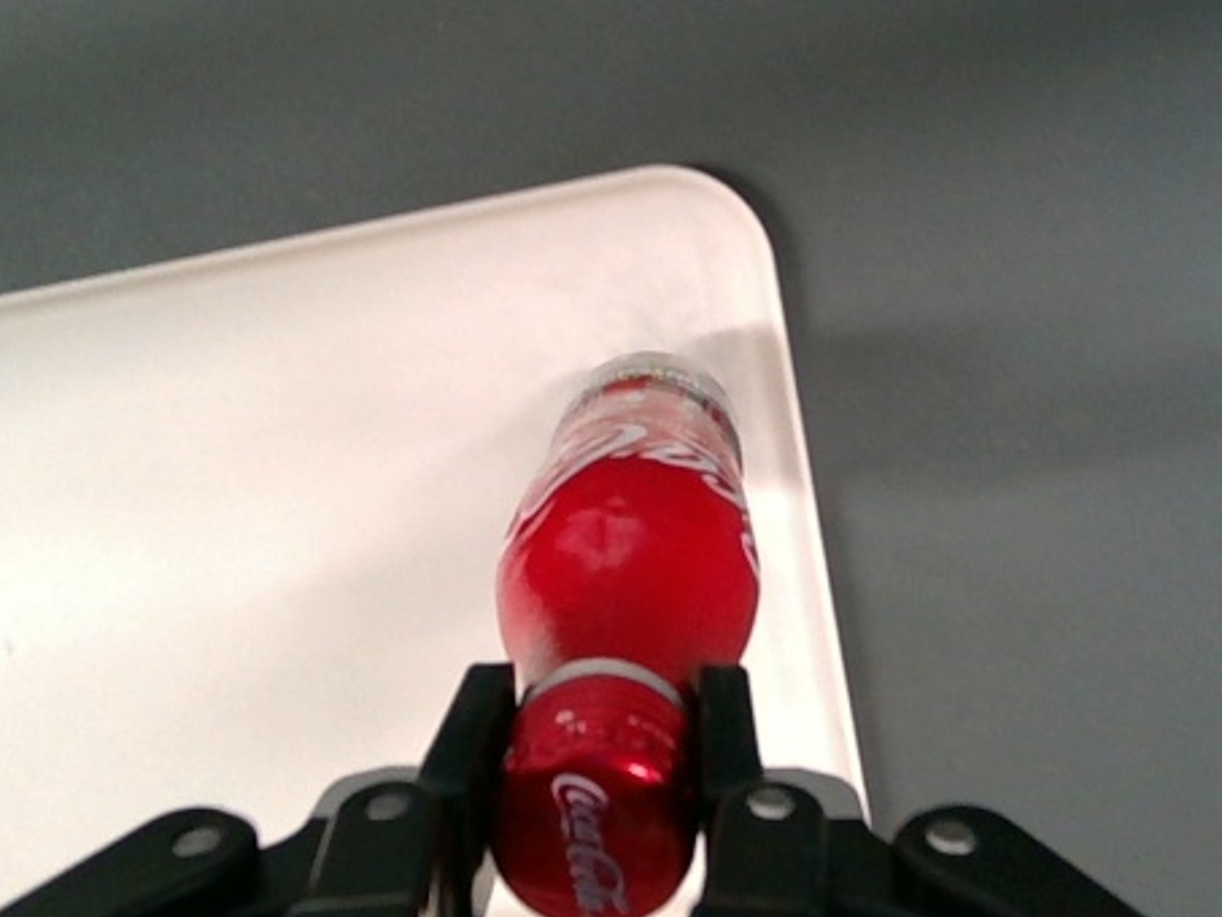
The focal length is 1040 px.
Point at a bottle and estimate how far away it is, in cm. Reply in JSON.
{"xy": [629, 562], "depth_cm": 16.7}
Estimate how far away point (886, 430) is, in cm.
34.1
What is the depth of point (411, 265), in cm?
34.2
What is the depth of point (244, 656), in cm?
37.6
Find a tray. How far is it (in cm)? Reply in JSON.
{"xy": [144, 540], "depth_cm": 37.0}
